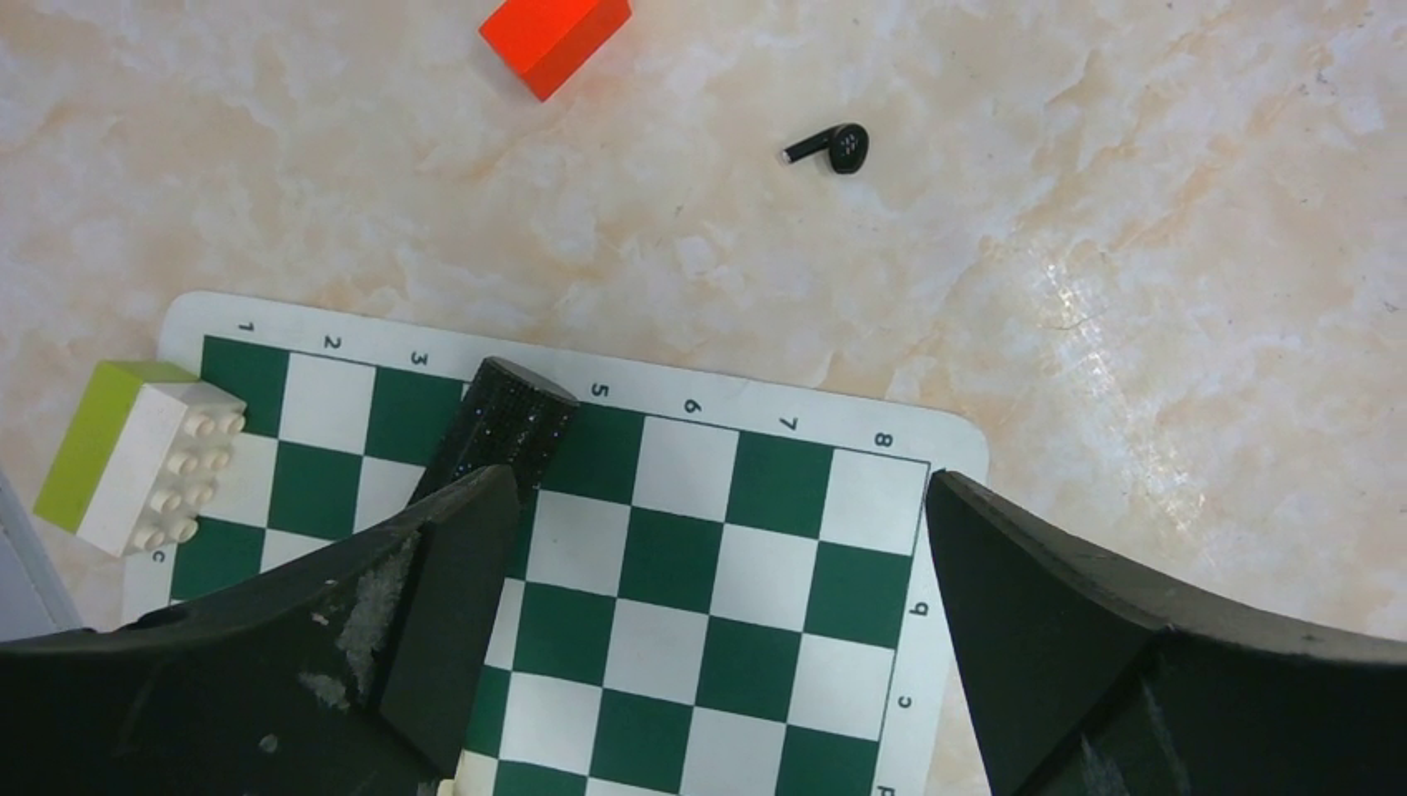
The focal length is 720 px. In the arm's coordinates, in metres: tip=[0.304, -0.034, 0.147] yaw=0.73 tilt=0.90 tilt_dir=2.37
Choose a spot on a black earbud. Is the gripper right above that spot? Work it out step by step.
Black earbud: at (842, 140)
Going straight down, the gripper lands at: (745, 455)
Offset right in the image ≈ 0.036 m
Offset up in the image ≈ 0.118 m
Image right, in the arm's axes = (cos(yaw), sin(yaw)) = (cos(0.73), sin(0.73)) = (0.745, 0.667)
Image up, in the arm's axes = (-sin(yaw), cos(yaw)) = (-0.667, 0.745)
Move = offset right · image right + offset up · image up = 0.036 · (0.745, 0.667) + 0.118 · (-0.667, 0.745) = (-0.052, 0.112) m
New position = tip + move = (0.304, -0.034) + (-0.052, 0.112) = (0.252, 0.078) m
Length of the move = √((-0.052)² + 0.112²) = 0.123 m
Lined up (within 0.02 m)? 0.123 ≥ 0.02, so no
